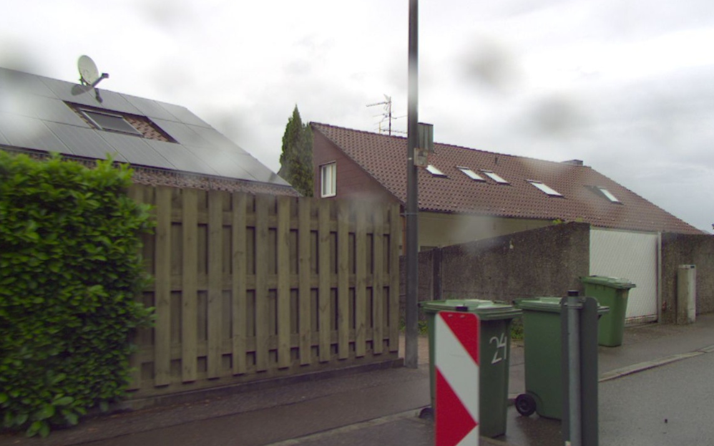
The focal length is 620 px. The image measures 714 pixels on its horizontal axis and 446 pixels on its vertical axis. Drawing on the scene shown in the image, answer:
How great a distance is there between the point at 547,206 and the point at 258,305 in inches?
828

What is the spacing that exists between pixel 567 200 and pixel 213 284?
23936mm

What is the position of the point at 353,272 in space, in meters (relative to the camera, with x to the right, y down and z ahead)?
(-0.05, 0.54, 6.95)

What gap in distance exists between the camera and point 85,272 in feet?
15.5

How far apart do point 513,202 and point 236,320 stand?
19.9 meters

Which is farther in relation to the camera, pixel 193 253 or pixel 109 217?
pixel 193 253

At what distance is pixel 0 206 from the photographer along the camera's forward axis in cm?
423

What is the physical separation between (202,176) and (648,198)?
88.2 feet

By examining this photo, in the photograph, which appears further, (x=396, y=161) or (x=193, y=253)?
(x=396, y=161)

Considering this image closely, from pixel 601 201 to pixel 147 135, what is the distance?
70.8 feet

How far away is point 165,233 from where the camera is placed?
5.35m

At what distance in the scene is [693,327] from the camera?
12322mm

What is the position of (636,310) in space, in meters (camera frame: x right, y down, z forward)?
(5.43, 1.66, 12.62)

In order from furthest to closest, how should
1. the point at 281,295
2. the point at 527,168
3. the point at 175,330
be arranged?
the point at 527,168
the point at 281,295
the point at 175,330

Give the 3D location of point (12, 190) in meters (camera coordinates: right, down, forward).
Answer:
(-2.54, -0.24, 4.36)

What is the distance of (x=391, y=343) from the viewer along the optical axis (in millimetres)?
7328

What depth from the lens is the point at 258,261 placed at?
6057 millimetres

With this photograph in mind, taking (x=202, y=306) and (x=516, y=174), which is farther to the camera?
(x=516, y=174)

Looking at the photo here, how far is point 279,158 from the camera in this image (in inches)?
757

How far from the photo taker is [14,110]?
11.8m

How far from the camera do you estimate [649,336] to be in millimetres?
10817

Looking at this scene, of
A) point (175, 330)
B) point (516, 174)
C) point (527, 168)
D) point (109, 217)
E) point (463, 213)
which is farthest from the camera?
point (527, 168)

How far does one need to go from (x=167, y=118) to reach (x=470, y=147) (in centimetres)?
1732
